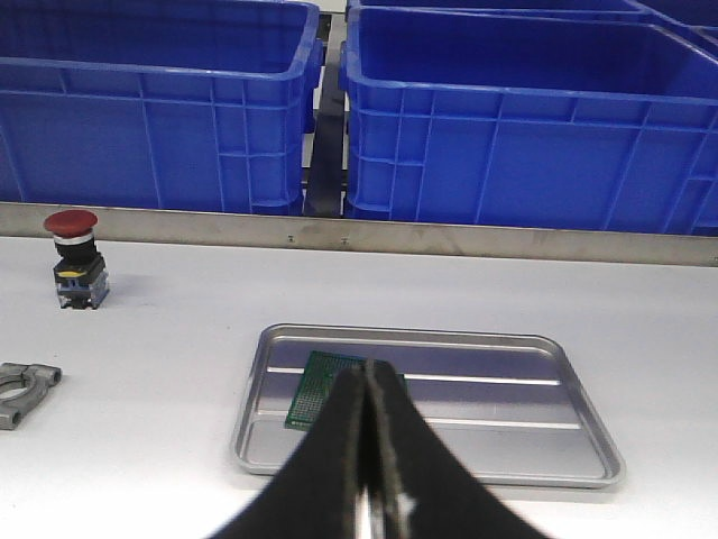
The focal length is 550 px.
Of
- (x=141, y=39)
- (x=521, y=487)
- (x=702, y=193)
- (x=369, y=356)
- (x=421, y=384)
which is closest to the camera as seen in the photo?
(x=521, y=487)

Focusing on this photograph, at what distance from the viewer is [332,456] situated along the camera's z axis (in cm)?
7.9

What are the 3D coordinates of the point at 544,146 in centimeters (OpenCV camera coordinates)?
(18.5, -10.8, 54.3)

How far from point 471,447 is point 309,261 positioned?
274 mm

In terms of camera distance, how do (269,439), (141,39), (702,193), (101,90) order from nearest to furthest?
(269,439)
(101,90)
(702,193)
(141,39)

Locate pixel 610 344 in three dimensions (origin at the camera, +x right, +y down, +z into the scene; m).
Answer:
(0.213, 0.073, 0.464)

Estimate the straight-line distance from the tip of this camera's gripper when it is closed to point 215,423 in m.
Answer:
0.271

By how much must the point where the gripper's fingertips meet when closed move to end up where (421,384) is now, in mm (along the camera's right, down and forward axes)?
(45, 61, 284)

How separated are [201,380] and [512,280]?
1.038 feet

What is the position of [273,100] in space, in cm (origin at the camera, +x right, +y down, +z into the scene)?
(-7.6, -14.5, 51.3)

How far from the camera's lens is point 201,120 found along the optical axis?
526 millimetres

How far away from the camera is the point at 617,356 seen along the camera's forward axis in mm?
448

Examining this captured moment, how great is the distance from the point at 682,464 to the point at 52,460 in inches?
15.11

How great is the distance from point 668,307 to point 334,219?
332 millimetres

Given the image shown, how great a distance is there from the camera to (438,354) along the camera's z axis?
43.4cm

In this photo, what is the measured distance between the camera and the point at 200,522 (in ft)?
0.966

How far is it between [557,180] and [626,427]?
270 mm

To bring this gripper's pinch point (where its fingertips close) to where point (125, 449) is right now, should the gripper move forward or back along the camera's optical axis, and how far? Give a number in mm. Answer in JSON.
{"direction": "forward", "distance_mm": 220}

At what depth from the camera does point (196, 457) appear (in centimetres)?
33.4

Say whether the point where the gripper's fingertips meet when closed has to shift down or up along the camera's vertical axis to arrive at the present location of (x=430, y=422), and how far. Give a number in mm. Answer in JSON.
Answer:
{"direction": "down", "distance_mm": 78}

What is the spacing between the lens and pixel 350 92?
0.529 m

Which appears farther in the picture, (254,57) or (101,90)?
(254,57)

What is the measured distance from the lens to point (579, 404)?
0.385 metres

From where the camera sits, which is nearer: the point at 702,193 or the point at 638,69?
the point at 702,193

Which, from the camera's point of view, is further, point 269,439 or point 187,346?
point 187,346

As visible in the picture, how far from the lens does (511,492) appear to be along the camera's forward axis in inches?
12.65

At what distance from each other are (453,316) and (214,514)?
0.264 meters
